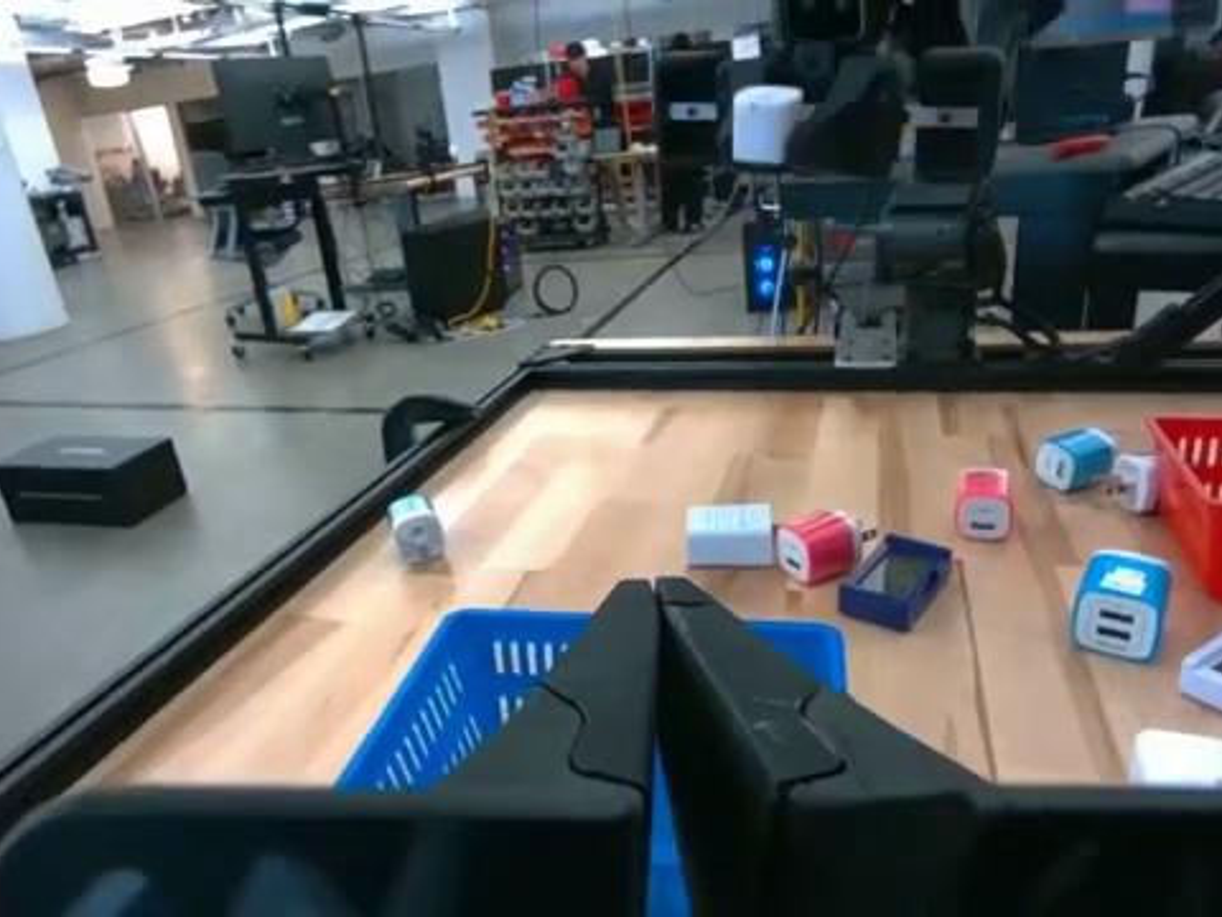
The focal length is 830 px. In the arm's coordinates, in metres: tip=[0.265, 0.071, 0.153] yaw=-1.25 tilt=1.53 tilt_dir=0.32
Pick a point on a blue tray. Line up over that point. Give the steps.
Blue tray: at (495, 650)
Going straight down, the gripper lands: below the image
Error right in the image ≈ -0.059 m
Error up in the image ≈ 0.186 m
Image right, in the arm's axes = (cos(yaw), sin(yaw)) = (cos(-1.25), sin(-1.25)) = (0.315, -0.949)
Image up, in the arm's axes = (-sin(yaw), cos(yaw)) = (0.949, 0.315)
Move = error right × image right + error up × image up = -0.059 × (0.315, -0.949) + 0.186 × (0.949, 0.315) = (0.158, 0.115) m
New position = tip + move = (0.265, 0.071) + (0.158, 0.115) = (0.423, 0.186) m
Distance to move = √(0.158² + 0.115²) = 0.195 m
Lined up to begin with (within 0.02 m)? 0.195 ≥ 0.02, so no
